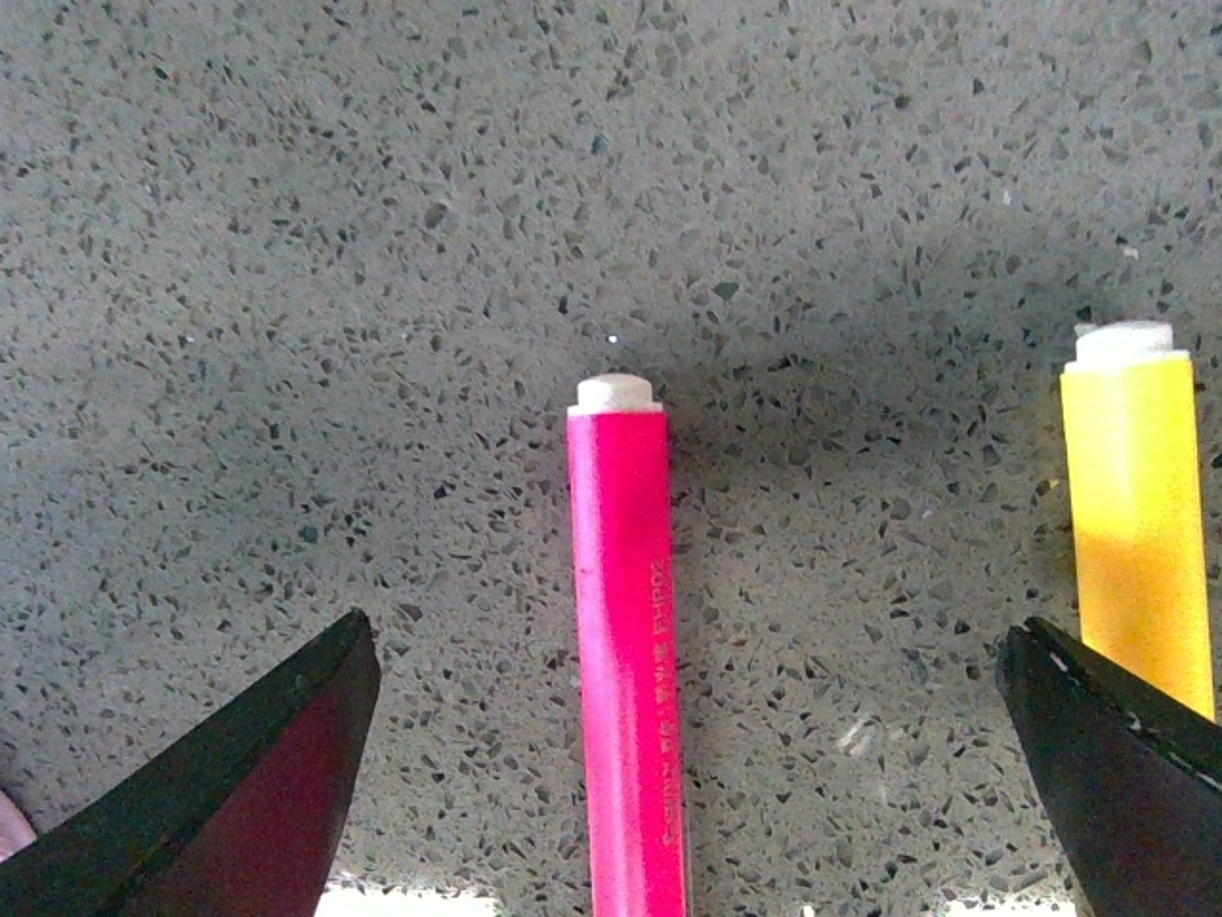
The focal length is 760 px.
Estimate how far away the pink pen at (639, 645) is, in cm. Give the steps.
True span ≈ 1.5 cm
Edge pixels: (580, 648), (675, 644)
Span in the image = sqrt((675 - 580)^2 + (648 - 644)^2) = 95 px
Distance from the camera = focal length * true span / span in the image = 760 * 1.5 / 95 = 12.0 cm
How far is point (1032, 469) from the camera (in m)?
0.12
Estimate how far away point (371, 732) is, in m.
0.14
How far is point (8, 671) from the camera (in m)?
0.15
